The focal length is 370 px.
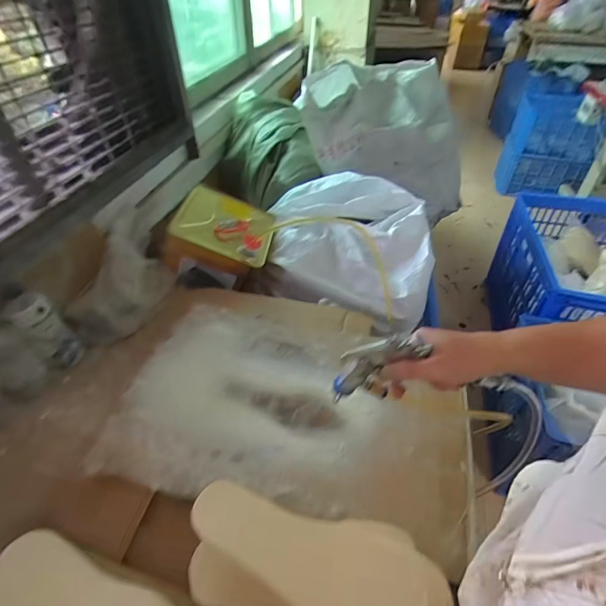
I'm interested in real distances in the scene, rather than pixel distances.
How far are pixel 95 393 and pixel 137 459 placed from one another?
174 millimetres

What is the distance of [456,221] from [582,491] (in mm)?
2344

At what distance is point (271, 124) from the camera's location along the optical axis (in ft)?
4.457

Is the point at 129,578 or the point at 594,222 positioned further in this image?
the point at 594,222

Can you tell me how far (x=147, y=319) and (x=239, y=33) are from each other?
194.6 centimetres

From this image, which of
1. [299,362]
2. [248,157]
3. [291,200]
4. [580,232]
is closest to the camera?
[299,362]

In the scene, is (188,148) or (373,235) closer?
(373,235)

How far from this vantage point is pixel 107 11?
85.5 cm

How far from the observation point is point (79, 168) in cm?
80.9

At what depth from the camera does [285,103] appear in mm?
1534

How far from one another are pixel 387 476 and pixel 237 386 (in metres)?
0.281

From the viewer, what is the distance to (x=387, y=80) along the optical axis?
1.312 meters

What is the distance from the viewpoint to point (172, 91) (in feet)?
3.614

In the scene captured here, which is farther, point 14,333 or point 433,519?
point 14,333

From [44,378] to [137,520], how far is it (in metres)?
0.354

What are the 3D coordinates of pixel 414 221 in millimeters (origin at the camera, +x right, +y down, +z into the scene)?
(275, -201, 916)

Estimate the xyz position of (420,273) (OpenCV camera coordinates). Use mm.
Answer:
(278, -70, 878)

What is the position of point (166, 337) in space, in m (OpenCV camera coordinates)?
(-0.269, 0.068, 0.725)

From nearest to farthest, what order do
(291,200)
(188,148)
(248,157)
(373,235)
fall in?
(373,235), (291,200), (188,148), (248,157)

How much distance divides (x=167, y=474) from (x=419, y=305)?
63.9 cm

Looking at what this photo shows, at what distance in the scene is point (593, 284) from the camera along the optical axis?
1.436 metres

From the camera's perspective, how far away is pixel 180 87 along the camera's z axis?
43.33 inches

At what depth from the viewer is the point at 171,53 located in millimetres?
1045
